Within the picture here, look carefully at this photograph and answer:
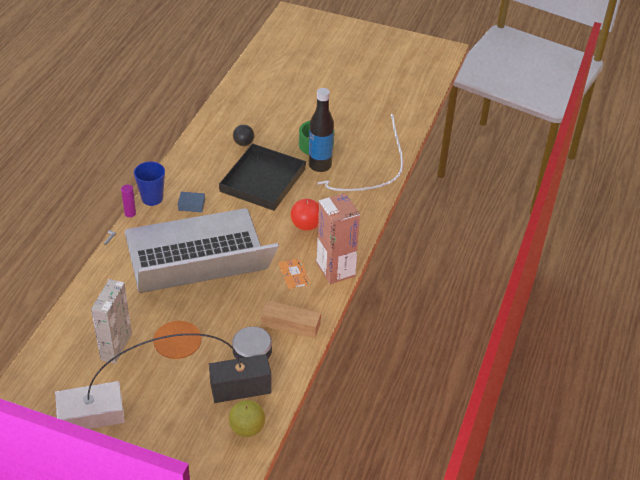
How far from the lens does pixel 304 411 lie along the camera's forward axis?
3.165m

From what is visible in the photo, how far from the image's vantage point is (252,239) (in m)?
2.453

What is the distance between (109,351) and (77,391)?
0.120m

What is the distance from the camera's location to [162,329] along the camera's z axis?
2.259m

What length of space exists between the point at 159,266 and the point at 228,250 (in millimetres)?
287

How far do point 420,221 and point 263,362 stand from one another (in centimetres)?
175.0

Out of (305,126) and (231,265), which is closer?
(231,265)

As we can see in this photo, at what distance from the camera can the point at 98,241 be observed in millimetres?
3650

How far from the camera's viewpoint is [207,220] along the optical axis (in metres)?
2.494

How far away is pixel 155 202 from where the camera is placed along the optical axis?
2.534 m

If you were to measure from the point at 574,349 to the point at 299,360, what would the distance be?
1449 mm

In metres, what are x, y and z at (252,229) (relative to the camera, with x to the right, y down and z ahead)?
(-0.161, -0.025, 2.477)

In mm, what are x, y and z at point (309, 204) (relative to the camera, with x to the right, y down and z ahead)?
(-25, -84, 2457)

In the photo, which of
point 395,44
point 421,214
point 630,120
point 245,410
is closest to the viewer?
point 245,410

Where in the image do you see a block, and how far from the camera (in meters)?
(291, 319), 2.245 meters

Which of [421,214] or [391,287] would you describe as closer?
[391,287]

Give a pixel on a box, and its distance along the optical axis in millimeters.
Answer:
(337,238), 2276 millimeters

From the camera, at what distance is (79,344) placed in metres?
2.228

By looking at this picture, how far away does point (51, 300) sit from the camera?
344.9 cm
